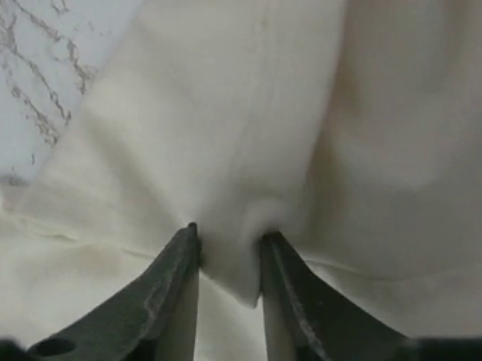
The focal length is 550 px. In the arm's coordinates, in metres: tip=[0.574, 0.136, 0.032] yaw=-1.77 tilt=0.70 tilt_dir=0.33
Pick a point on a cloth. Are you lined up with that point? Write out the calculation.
Cloth: pixel (400, 56)
Going straight down, the gripper lands at: (228, 242)
Offset right in the image ≈ 0.041 m
Offset up in the image ≈ 0.051 m
Image right, in the arm's axes = (cos(yaw), sin(yaw)) = (cos(-1.77), sin(-1.77)) = (-0.198, -0.980)
Image up, in the arm's axes = (-sin(yaw), cos(yaw)) = (0.980, -0.198)
Move = offset right × image right + offset up × image up = 0.041 × (-0.198, -0.980) + 0.051 × (0.980, -0.198) = (0.042, -0.050) m
New position = tip + move = (0.574, 0.136) + (0.042, -0.050) = (0.616, 0.086) m
Length of the move = √(0.042² + (-0.050)²) = 0.065 m
Lined up (within 0.02 m)? 0.065 ≥ 0.02, so no
